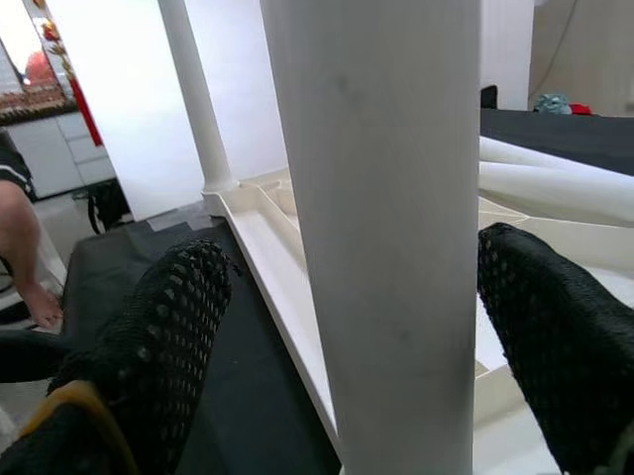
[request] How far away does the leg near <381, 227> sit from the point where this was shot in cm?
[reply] 6.9 centimeters.
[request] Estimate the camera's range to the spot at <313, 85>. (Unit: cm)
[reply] 6.3 centimeters.
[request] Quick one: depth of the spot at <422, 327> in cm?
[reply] 7.1 centimeters.
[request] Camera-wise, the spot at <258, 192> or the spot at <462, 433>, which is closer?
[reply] The spot at <462, 433>.
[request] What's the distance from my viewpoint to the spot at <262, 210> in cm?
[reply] 46.6 centimeters.
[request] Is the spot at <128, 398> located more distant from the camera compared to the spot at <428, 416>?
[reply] No.
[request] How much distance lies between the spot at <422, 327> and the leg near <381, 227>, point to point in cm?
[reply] 2.0 centimeters.
